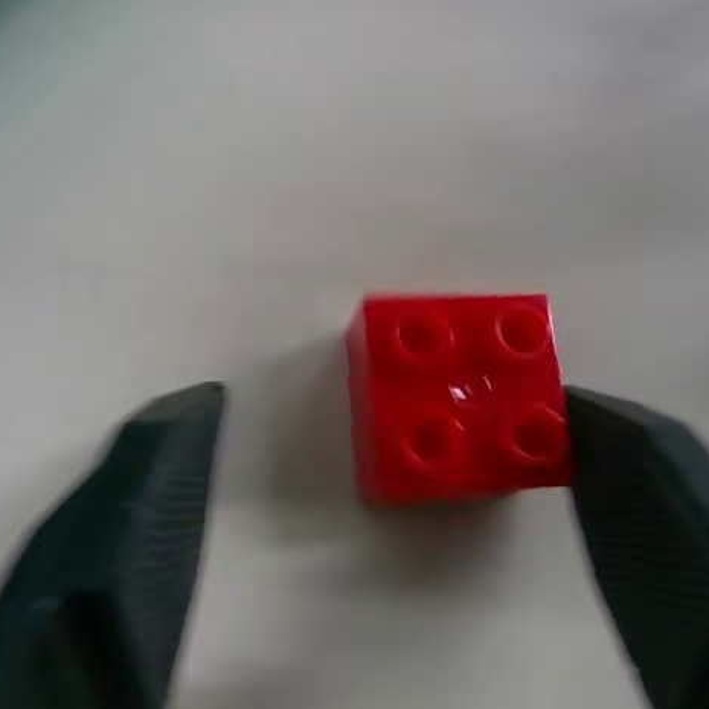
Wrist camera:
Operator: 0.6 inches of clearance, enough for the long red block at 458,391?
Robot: no
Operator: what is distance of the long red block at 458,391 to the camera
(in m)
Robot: Depth: 0.093 metres.
